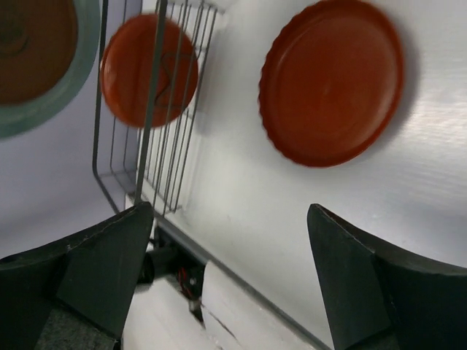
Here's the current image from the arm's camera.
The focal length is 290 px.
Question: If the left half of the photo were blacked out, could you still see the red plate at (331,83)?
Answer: yes

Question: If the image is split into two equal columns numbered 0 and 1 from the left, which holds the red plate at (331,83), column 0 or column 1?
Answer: column 1

